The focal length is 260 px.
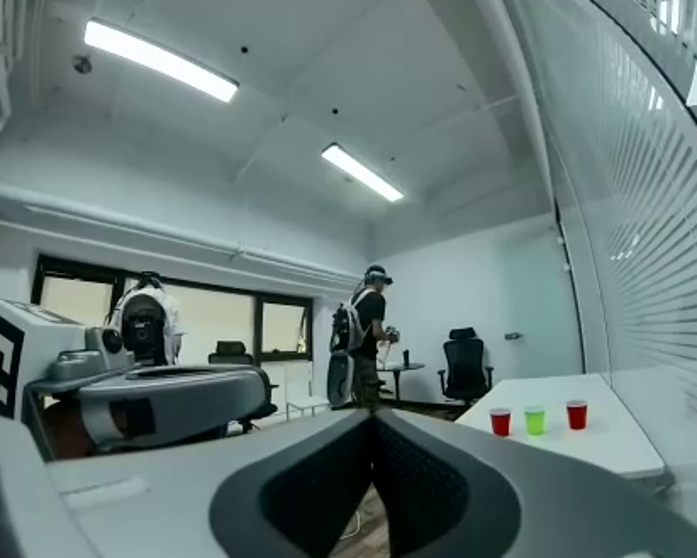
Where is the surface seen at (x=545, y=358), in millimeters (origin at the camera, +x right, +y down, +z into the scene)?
(2363, 971, 2510)

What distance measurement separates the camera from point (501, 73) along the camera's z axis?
192.6cm

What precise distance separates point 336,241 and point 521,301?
9.868 feet

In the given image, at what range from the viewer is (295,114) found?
2.480 m

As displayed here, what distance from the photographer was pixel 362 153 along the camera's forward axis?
3256 millimetres

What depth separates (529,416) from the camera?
614 millimetres

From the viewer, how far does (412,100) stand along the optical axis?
2405 millimetres

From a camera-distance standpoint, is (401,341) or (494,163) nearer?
(494,163)

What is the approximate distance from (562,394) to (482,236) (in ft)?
9.540

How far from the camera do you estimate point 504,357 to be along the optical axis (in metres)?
2.887

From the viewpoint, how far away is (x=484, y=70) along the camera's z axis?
192.9 centimetres

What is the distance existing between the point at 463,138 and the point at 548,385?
119.07 inches

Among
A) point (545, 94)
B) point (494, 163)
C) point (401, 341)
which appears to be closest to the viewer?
point (545, 94)

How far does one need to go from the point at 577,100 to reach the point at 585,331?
1689 mm

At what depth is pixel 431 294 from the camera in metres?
3.843

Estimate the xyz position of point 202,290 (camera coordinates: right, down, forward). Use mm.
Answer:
(-1899, 147, 3153)

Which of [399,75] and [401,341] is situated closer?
[399,75]

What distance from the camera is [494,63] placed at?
72.42 inches

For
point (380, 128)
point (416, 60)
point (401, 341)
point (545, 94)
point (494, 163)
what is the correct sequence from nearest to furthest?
point (545, 94)
point (416, 60)
point (380, 128)
point (494, 163)
point (401, 341)

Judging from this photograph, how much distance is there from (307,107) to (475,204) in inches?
105.99

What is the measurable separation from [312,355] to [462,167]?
3757 mm

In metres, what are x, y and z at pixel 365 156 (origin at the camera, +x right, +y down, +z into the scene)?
(0.209, -1.671, 3.326)

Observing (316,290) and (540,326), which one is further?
(316,290)
